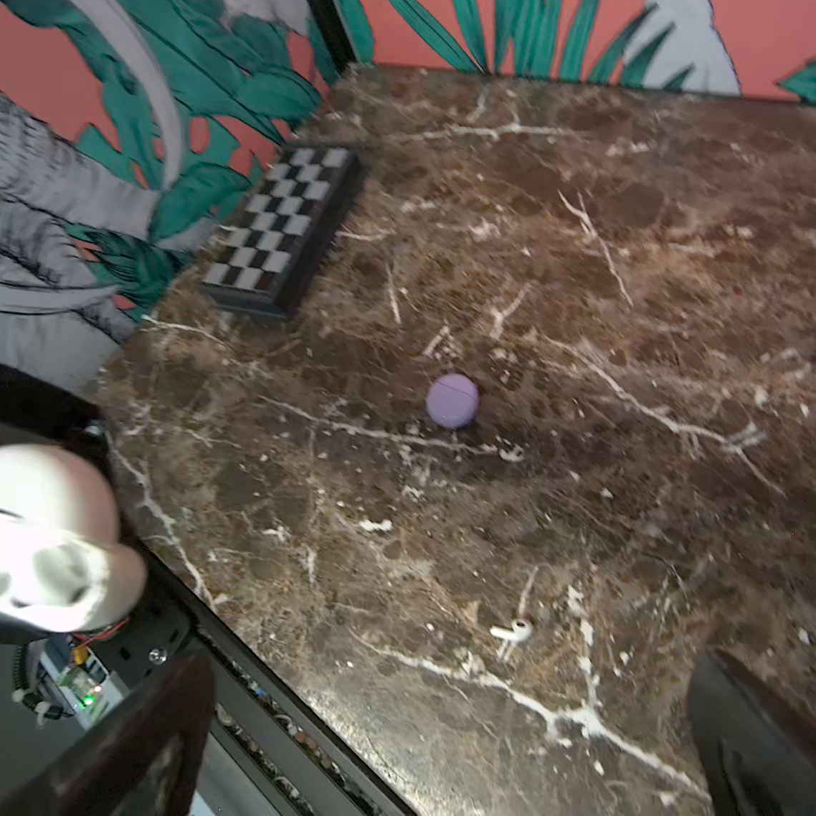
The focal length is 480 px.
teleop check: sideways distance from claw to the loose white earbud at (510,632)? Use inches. Right by 1.8 inches.
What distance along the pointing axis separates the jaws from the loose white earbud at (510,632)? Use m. Roughly 0.191 meters.
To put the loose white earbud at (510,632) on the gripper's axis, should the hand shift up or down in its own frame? Down.
